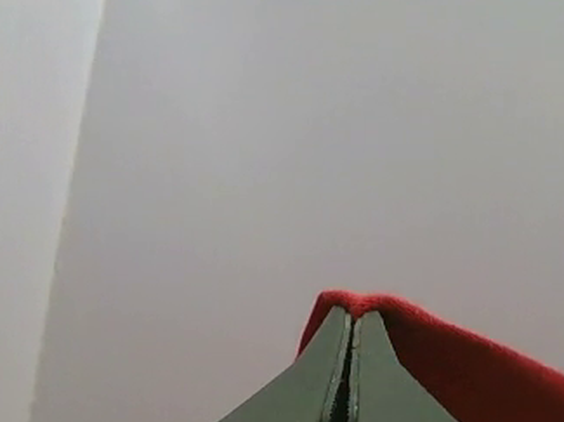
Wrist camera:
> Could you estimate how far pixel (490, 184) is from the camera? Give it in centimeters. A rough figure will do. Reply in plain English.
Roughly 75cm.
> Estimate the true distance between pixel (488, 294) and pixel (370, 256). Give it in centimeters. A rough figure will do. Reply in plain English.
I'd say 14cm.
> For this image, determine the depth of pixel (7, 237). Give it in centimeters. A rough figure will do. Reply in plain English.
68cm, roughly.
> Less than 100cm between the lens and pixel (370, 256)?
Yep.
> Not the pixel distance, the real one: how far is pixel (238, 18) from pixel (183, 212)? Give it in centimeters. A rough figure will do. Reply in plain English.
I get 22cm.
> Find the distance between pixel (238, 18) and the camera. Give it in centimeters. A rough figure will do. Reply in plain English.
Approximately 77cm.
